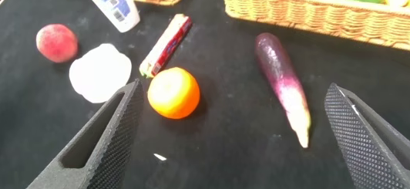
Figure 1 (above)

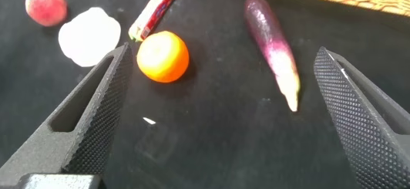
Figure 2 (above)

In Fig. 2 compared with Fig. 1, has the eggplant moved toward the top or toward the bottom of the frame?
toward the top
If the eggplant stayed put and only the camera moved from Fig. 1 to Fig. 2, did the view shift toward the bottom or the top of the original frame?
the bottom
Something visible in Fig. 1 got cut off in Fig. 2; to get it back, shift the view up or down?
up
